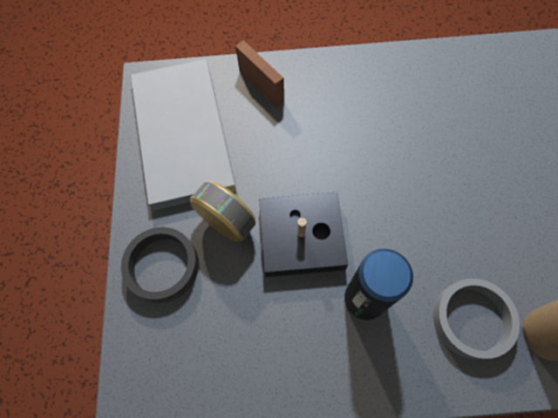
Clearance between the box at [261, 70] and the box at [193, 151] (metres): 0.05
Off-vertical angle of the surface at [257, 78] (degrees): 0
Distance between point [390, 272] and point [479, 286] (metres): 0.17
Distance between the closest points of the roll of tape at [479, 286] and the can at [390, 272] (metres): 0.06
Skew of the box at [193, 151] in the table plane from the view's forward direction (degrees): 10
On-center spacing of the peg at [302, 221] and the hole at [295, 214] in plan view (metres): 0.03
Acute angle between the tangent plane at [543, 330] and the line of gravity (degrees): 2
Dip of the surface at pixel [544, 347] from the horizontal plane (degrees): 87
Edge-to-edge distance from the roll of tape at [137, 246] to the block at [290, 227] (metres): 0.09
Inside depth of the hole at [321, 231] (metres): 0.02
